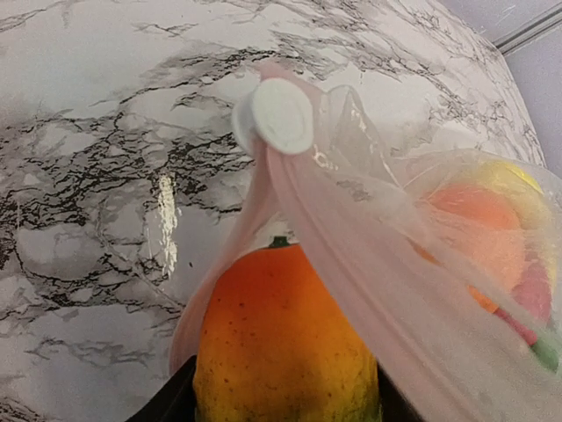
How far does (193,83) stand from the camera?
0.14m

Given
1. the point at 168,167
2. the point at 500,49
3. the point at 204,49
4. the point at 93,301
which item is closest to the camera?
the point at 93,301

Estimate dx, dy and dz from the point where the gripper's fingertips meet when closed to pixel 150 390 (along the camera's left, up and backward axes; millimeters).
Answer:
(57, -18, -5)

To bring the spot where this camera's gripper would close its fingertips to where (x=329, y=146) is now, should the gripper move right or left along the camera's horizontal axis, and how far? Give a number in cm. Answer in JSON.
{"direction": "right", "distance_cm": 2.4}

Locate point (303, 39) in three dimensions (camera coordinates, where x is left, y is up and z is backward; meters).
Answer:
(-0.012, 0.122, -0.179)

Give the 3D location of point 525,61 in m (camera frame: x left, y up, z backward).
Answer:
(-0.544, 0.352, -0.458)

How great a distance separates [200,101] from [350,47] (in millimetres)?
134

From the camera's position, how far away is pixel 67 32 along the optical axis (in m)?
0.11

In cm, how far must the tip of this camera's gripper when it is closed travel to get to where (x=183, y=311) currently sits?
5.0

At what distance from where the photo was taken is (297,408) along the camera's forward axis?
0.06 meters

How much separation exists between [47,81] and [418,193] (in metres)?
0.23

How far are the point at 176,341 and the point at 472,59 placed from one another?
49.1cm

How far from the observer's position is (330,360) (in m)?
0.07

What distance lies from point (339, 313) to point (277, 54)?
0.15m

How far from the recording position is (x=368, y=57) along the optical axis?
0.677 ft

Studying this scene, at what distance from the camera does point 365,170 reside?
0.17 metres

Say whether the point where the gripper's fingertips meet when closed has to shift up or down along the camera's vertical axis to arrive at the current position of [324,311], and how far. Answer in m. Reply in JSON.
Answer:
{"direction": "up", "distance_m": 0.028}

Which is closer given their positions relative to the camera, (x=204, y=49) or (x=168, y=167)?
(x=168, y=167)

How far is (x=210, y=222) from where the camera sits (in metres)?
0.13

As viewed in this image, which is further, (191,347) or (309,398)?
(191,347)

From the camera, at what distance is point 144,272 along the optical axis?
109mm

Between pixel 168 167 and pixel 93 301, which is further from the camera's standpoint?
pixel 168 167

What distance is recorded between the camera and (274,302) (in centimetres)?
7.5

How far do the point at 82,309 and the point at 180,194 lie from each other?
6.5cm

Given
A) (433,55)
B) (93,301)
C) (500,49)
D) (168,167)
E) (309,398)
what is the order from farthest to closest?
(500,49) > (433,55) > (168,167) > (93,301) > (309,398)

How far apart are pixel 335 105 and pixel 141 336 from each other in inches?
6.48

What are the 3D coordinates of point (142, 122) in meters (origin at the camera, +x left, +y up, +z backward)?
(0.066, 0.043, -0.120)
